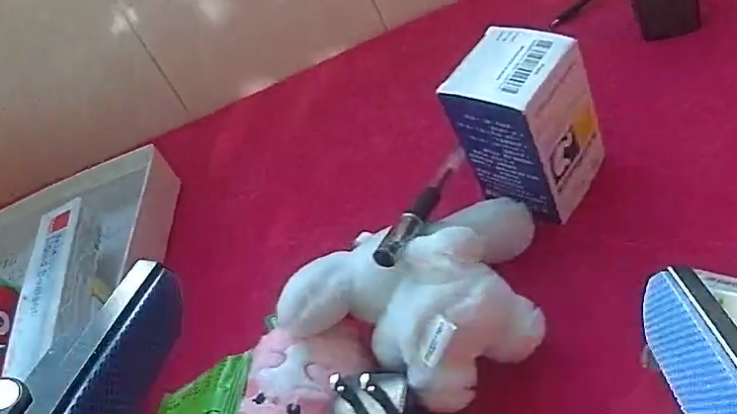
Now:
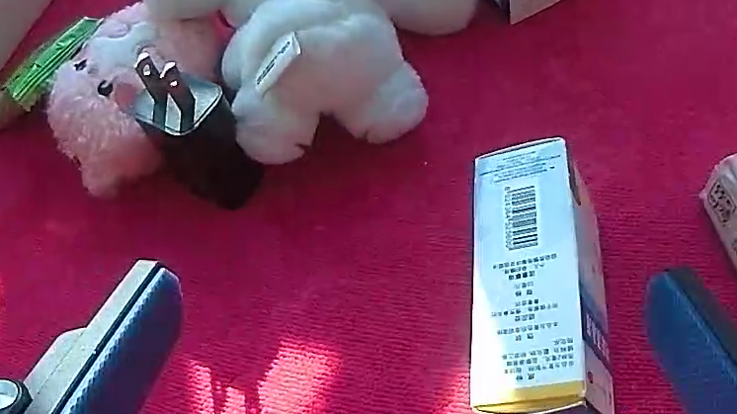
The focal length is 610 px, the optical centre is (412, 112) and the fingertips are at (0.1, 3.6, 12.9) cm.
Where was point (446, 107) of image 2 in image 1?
[551, 309]
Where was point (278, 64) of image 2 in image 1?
[440, 342]
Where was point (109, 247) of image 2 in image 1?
out of view
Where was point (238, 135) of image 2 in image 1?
[425, 401]
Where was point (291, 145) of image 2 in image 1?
[466, 391]
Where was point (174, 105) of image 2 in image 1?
[373, 402]
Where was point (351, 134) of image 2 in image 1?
[499, 362]
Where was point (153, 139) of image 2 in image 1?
out of view
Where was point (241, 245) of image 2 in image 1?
out of view
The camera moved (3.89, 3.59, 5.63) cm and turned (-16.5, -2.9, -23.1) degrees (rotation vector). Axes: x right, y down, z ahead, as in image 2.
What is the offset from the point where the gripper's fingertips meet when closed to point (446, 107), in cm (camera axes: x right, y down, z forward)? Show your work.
In image 1: (551, 309)
Lens distortion: small
Corrected for the turn = (551, 309) rotated by (16.5, 2.9, 23.1) degrees = (523, 174)
Disparity in x = 523 − 446 = 77 px
Pixels from centre = 523 − 412 = 111 px
Depth = (focal length × move right − pixels from centre × move ahead) ÷ disparity = (610 × 3.89 − 111 × 5.63) ÷ 77 = (2372.9 − 624.93) ÷ 77 = 1747.97 ÷ 77 = 22.7 cm
Right of the camera = (x − centre x) × depth ÷ focal length = (446 − 412) × 22.7 ÷ 610 = 1.3 cm
Down from the camera = (y − centre y) × depth ÷ focal length = (107 − 112) × 22.7 ÷ 610 = -0.2 cm
Offset = (right, down, depth) − fingertips = (1.3, -0.2, 22.7) − (0.1, 3.6, 12.9) = (1.2, -3.8, 9.8) cm
Between the fingers? no
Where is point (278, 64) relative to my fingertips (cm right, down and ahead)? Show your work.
In image 1: (440, 342)
Lens distortion: small
Corrected for the turn = (440, 342) rotated by (16.5, 2.9, 23.1) degrees = (415, 160)
Disparity in x = 415 − 278 = 137 px
Pixels from centre = 415 − 412 = 3 px
Depth = (focal length × move right − pixels from centre × move ahead) ÷ disparity = (610 × 3.89 − 3 × 5.63) ÷ 137 = (2372.9 − 16.89) ÷ 137 = 2356.01 ÷ 137 = 17.2 cm
Right of the camera = (x − centre x) × depth ÷ focal length = (278 − 412) × 17.2 ÷ 610 = -3.8 cm
Down from the camera = (y − centre y) × depth ÷ focal length = (64 − 112) × 17.2 ÷ 610 = -1.4 cm
Offset = (right, down, depth) − fingertips = (-3.8, -1.4, 17.2) − (0.1, 3.6, 12.9) = (-3.9, -5.0, 4.3) cm
Between the fingers? no
